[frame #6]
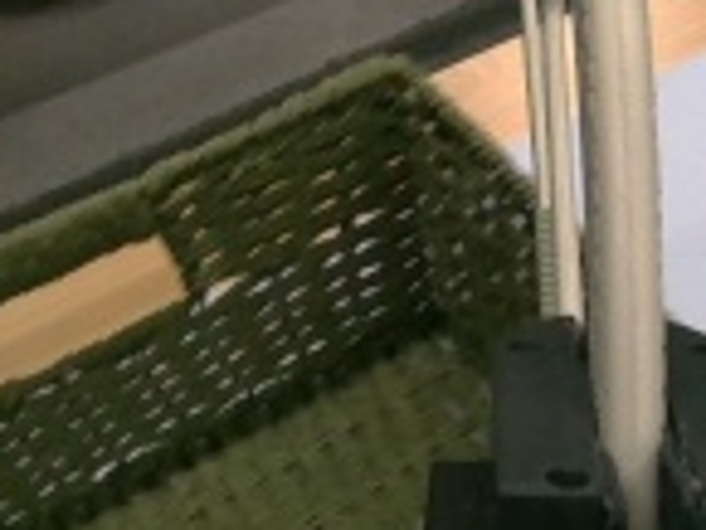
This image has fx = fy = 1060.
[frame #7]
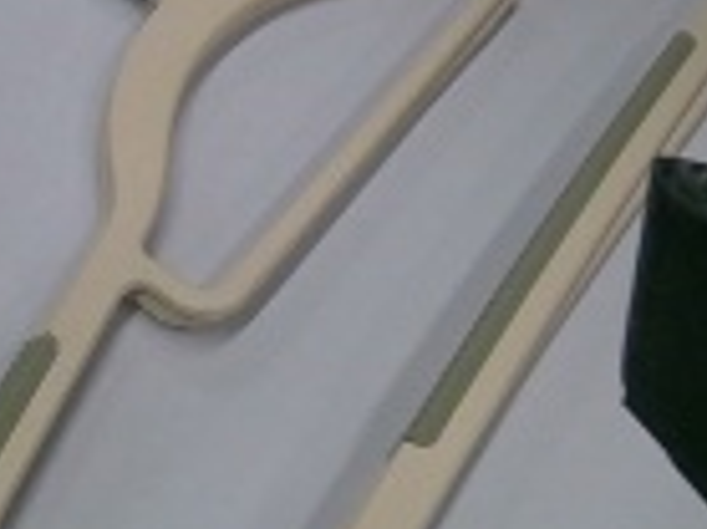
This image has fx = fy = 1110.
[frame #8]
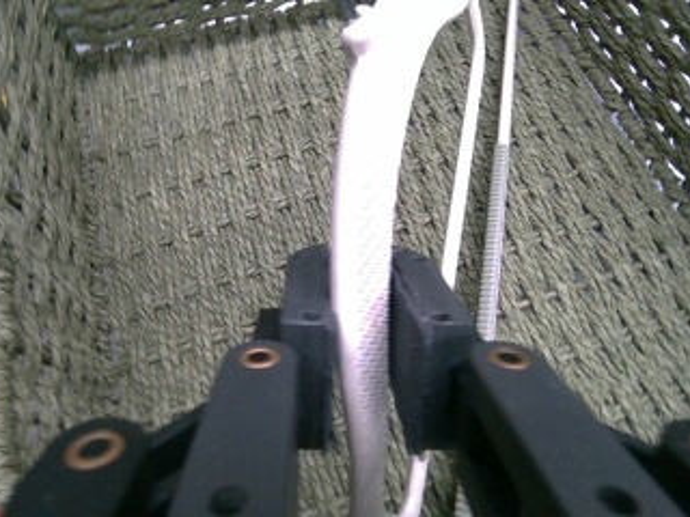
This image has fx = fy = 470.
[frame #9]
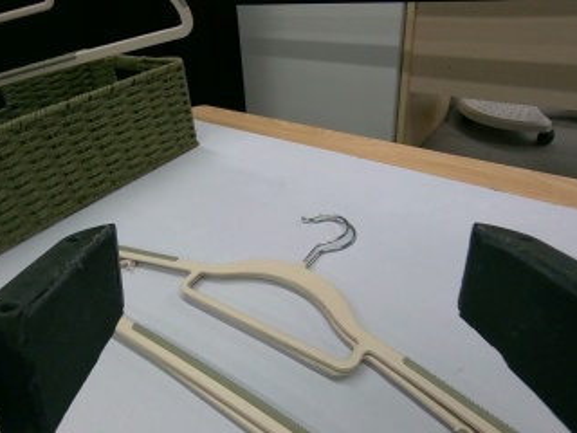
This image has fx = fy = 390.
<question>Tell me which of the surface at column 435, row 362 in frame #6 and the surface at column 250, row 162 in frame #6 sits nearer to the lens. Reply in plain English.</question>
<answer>The surface at column 250, row 162 in frame #6 is closest.</answer>
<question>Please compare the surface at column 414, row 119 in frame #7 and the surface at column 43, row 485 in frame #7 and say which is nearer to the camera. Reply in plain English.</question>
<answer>It's the surface at column 43, row 485 in frame #7.</answer>
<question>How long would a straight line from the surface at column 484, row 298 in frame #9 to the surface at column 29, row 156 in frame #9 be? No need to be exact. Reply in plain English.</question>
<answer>Approximately 43cm.</answer>
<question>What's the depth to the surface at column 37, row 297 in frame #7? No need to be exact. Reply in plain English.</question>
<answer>The surface at column 37, row 297 in frame #7 sits about 24cm away.</answer>
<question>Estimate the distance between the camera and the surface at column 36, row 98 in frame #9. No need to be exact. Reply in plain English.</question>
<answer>Depth: 59cm.</answer>
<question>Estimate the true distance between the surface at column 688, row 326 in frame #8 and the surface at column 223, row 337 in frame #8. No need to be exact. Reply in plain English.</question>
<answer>~18cm</answer>
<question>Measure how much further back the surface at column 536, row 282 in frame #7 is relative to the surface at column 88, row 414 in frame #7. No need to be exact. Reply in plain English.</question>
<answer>Around 4cm deeper.</answer>
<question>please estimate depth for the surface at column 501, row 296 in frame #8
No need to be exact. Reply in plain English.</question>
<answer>It's 20cm away.</answer>
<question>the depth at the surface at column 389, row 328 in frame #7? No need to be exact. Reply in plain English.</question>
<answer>It's 26cm away.</answer>
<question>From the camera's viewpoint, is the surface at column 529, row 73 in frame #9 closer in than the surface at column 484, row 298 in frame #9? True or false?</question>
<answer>false</answer>
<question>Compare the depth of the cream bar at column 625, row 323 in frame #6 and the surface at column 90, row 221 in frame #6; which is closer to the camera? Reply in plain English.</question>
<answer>The cream bar at column 625, row 323 in frame #6, it seems.</answer>
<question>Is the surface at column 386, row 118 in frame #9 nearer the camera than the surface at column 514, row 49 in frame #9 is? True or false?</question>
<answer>false</answer>
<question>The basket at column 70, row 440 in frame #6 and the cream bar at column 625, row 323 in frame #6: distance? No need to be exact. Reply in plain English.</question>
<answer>They're about 31cm apart.</answer>
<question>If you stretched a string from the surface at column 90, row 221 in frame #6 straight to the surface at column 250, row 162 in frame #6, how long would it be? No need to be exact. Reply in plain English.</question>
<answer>Just about 5cm.</answer>
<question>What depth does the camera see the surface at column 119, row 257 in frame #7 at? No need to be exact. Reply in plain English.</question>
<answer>Roughly 25cm.</answer>
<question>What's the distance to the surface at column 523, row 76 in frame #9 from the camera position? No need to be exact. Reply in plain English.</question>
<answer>Close to 127cm.</answer>
